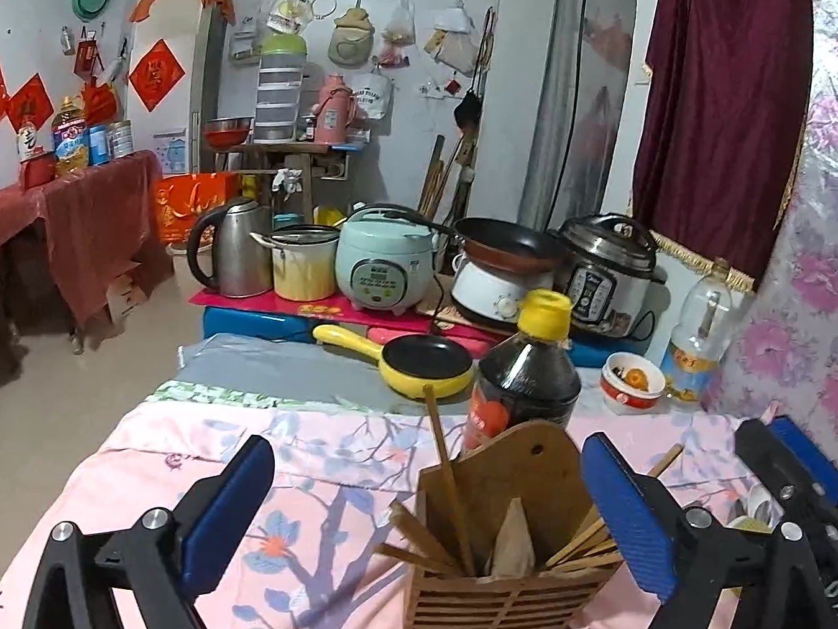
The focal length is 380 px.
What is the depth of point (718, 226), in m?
0.62
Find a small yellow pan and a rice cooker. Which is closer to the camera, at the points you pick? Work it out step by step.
Small yellow pan: at (411, 360), depth ≈ 60.4 cm
Rice cooker: at (383, 265), depth ≈ 74.7 cm
Comparison: 60.4 < 74.7
Answer: small yellow pan
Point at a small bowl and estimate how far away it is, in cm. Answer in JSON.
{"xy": [621, 397], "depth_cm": 56.1}
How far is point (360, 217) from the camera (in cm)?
79.0
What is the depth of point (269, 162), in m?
1.73
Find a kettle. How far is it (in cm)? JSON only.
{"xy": [242, 265], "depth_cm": 79.2}
